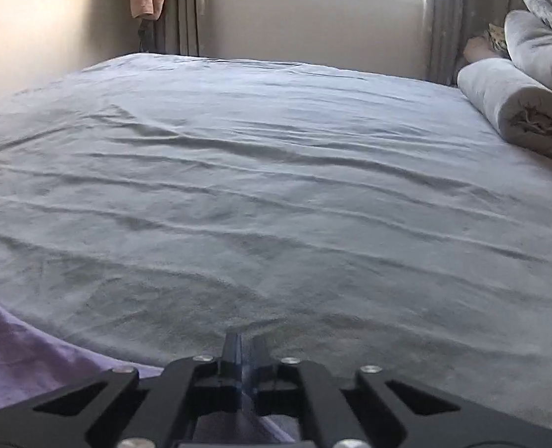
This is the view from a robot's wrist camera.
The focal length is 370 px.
1. Next, the distance between the point at (467,8) and the point at (232,44).
A) 89.2 cm B) 155.8 cm
B
2. Is the point at (338,99) or the point at (233,111) the nearer one?
A) the point at (233,111) B) the point at (338,99)
A
3. Does the point at (232,44) fall at a range of less than 500 cm from the camera?
A) Yes B) No
A
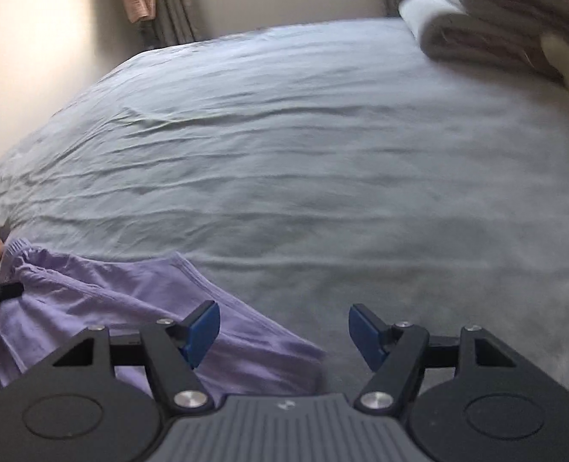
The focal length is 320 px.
4. Next, the distance between the point at (392,76) and the point at (107,107).
A) 75.5 cm B) 147.6 cm C) 38.7 cm
A
5. Is the point at (208,3) or the point at (392,76) the nearer one?
A) the point at (392,76) B) the point at (208,3)
A
6. Does the point at (309,379) fall at a range of less than 11 cm from the camera?
A) Yes B) No
B
